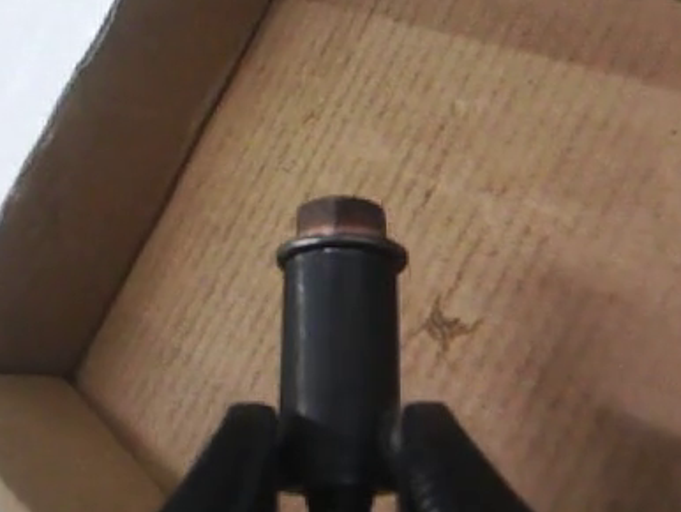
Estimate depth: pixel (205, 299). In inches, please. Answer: About 8.2 inches from the camera.
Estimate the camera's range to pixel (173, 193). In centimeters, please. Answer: Pixel (173, 193) sits about 22.5 centimeters away.
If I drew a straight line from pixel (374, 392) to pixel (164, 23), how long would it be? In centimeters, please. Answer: About 12.9 centimeters.
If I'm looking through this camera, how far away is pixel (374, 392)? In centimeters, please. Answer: Pixel (374, 392) sits about 11.7 centimeters away.
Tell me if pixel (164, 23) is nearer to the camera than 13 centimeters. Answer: No
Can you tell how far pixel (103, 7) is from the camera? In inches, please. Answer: Depth: 10.5 inches.
